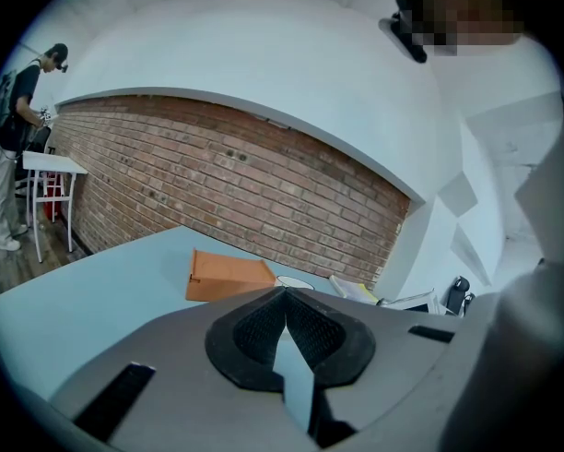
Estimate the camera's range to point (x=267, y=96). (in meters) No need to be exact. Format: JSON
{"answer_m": 0.46}
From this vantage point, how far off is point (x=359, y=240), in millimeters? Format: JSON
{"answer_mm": 735}
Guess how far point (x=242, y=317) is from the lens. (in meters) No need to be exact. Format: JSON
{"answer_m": 0.07}
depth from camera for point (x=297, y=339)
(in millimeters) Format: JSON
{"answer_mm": 91}
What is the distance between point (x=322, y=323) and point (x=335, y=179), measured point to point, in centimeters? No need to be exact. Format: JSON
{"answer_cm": 72}
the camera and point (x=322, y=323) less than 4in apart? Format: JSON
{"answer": true}
